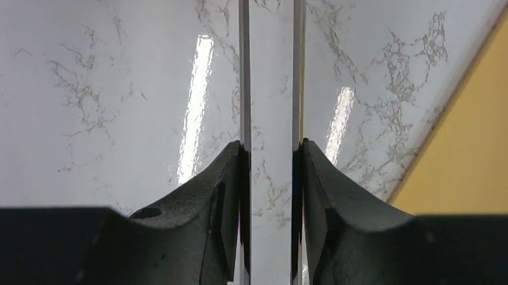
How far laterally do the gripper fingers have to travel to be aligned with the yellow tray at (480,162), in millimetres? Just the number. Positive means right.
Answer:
224
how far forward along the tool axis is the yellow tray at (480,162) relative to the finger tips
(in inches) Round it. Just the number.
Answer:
4
